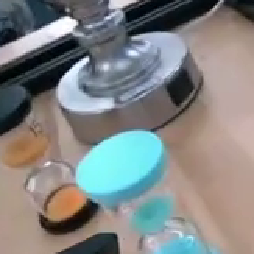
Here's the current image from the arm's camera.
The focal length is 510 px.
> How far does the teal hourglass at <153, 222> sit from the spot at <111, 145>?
About 44 mm apart.
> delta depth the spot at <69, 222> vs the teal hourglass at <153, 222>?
The spot at <69, 222> is farther by 120 mm.
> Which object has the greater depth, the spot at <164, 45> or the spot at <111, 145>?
Looks like the spot at <164, 45>.
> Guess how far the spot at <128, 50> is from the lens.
Roughly 455 mm.
